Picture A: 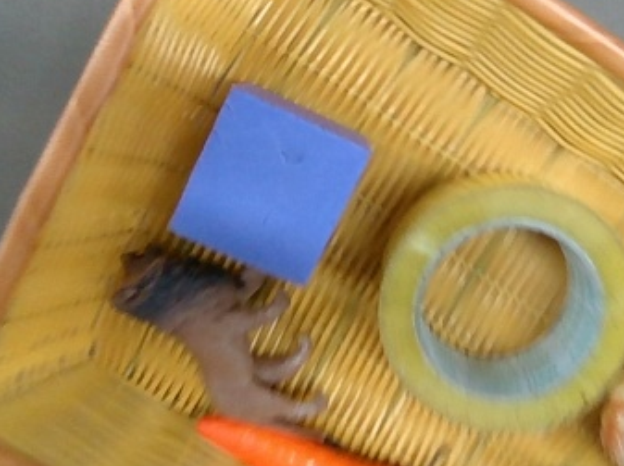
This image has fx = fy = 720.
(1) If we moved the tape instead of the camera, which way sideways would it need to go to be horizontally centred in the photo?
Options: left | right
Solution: left
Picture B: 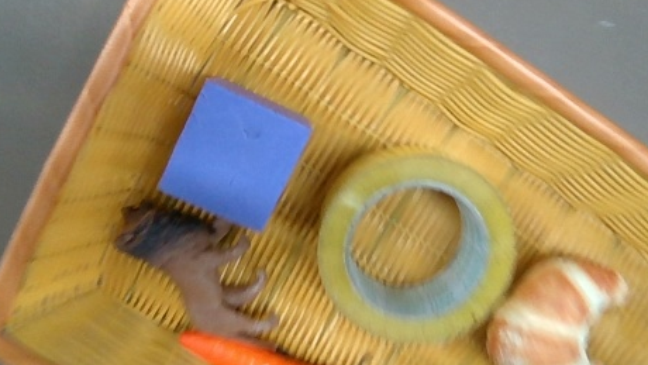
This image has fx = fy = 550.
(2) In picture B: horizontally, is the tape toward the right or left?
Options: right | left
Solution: right
